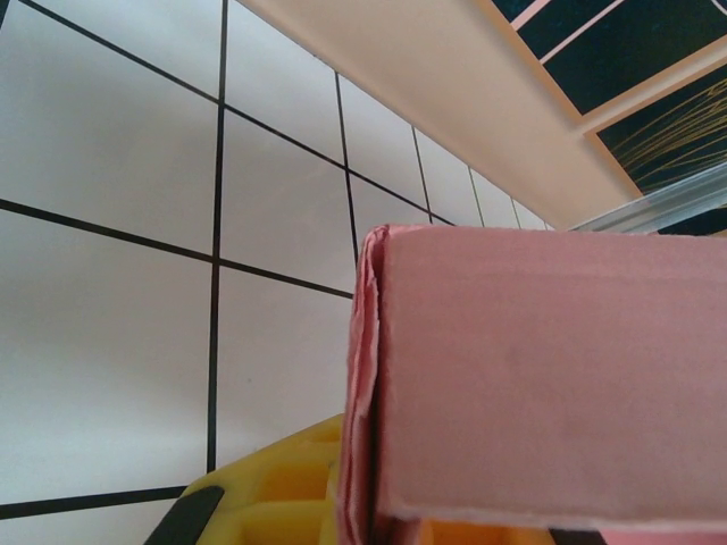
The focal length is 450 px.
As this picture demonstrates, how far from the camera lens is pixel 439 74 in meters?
0.414

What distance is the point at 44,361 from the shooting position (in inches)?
5.97

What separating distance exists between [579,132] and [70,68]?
1.652ft

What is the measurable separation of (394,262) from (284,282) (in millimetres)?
180

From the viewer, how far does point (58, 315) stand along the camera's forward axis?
0.159 m

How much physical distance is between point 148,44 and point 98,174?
89 millimetres

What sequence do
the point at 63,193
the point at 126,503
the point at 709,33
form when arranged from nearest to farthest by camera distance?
1. the point at 126,503
2. the point at 63,193
3. the point at 709,33

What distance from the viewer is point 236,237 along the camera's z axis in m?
0.230

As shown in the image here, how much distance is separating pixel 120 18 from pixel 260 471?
0.249 meters

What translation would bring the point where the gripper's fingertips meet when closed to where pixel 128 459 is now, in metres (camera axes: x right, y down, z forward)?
(-0.084, 0.032, 0.065)

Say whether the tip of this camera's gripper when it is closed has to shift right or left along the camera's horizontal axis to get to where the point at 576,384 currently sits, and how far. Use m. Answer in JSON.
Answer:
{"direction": "right", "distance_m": 0.027}

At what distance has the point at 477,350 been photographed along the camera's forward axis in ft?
0.201

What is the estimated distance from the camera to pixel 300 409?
220mm

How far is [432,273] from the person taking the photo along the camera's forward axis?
0.069m

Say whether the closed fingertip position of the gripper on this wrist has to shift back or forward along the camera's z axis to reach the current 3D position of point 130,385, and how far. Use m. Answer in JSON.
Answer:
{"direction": "forward", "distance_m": 0.075}

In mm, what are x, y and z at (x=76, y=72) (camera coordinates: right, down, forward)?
(-127, -90, 198)

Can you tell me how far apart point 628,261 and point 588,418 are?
0.029 meters

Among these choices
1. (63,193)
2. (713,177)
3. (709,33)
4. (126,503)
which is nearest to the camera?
(126,503)

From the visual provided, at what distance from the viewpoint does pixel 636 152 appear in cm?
56.7

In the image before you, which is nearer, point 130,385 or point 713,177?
point 130,385

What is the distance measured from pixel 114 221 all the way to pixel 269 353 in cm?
9.0

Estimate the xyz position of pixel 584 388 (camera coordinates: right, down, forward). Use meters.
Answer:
(0.029, 0.015, 0.059)

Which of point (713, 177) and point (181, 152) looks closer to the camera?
point (181, 152)

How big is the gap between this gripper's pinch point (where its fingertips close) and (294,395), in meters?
0.134

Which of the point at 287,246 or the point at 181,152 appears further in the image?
the point at 287,246

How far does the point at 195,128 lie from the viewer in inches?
9.29

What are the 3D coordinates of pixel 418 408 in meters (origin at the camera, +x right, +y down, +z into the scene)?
(0.007, 0.016, 0.055)
